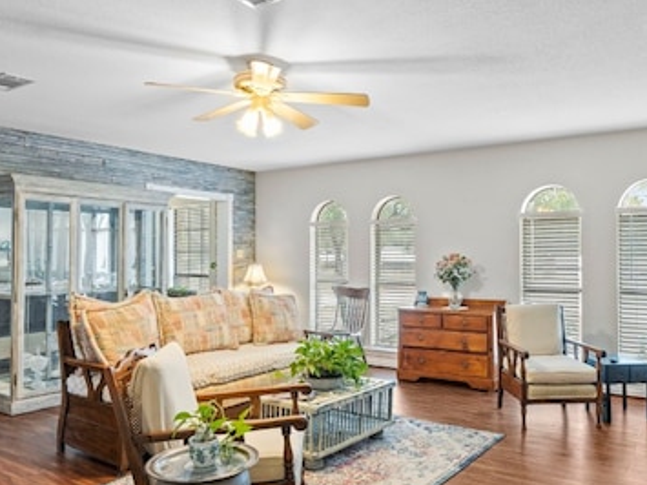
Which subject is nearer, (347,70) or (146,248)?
(347,70)

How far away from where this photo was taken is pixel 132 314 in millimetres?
4377

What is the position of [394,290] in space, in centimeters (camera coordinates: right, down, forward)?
(90, 60, 700)

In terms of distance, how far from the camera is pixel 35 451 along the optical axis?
4.12m

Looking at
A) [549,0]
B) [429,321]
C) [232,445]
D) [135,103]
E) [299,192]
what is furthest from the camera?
[299,192]

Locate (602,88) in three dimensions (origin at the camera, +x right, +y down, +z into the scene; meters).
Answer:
(2.02, -1.11, 4.00)

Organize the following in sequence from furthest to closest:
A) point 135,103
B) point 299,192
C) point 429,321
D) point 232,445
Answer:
point 299,192, point 429,321, point 135,103, point 232,445

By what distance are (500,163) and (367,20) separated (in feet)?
11.8

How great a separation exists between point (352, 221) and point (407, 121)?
2.38 metres

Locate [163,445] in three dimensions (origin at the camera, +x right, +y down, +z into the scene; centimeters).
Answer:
(-69, 88, 250)

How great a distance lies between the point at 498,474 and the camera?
3431 millimetres

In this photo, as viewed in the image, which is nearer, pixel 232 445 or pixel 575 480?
pixel 232 445

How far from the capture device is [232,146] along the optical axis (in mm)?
6415

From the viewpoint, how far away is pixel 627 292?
539 centimetres

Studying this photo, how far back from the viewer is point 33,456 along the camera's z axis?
4004 mm

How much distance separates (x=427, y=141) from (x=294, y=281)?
2883mm

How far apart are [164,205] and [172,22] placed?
135 inches

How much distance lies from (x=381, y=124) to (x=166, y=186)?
3.07 metres

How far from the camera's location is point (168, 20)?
3.02 meters

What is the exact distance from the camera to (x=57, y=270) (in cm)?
555

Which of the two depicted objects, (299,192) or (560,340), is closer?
(560,340)

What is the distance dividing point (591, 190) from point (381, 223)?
2.49 metres

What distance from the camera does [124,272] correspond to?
595 centimetres
